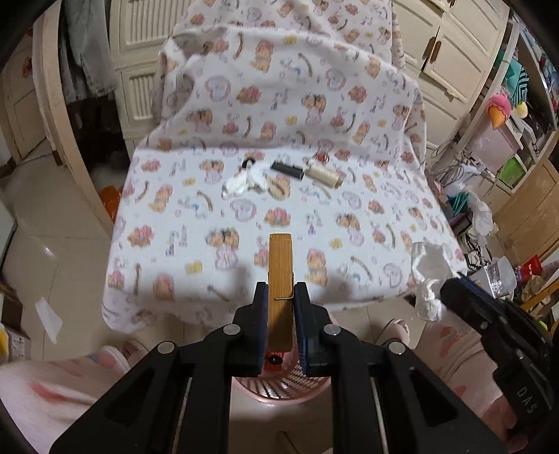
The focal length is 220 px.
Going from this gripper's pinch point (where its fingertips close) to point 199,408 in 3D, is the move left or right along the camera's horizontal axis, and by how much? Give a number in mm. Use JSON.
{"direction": "left", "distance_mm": 21}

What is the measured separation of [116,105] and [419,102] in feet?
2.507

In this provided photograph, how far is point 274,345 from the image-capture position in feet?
0.341

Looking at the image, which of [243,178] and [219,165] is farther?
[219,165]

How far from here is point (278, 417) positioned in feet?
1.400

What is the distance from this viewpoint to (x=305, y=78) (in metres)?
0.241

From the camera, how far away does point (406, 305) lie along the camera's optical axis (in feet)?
2.296

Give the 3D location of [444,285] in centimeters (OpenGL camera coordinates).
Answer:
(10.2, -3.2, -9.9)

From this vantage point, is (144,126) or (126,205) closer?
(126,205)

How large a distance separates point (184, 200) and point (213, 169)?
0.239 ft

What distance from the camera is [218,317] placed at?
9.84 inches

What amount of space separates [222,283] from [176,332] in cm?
45.3

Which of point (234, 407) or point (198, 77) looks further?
point (234, 407)

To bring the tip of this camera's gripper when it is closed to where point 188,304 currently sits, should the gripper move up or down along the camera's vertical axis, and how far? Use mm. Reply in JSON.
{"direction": "down", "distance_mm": 43}

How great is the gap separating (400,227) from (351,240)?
4.37 inches

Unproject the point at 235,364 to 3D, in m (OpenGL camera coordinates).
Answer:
(-0.015, -0.046, -0.064)

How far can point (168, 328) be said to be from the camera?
0.514 meters

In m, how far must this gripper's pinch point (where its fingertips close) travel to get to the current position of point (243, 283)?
0.087

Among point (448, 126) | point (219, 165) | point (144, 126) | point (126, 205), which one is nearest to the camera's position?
point (126, 205)

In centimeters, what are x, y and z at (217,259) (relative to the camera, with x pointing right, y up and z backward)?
(-6.4, -2.8, -21.7)

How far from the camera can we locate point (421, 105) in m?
0.276

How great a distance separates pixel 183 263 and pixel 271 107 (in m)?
0.241

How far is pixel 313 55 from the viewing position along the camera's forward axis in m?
0.217

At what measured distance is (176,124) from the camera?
249 mm

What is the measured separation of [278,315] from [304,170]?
0.883ft

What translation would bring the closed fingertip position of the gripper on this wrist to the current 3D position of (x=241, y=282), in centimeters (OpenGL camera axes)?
(-3.6, -1.4, -7.8)

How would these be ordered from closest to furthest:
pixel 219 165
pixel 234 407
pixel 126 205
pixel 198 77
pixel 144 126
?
1. pixel 198 77
2. pixel 126 205
3. pixel 219 165
4. pixel 234 407
5. pixel 144 126
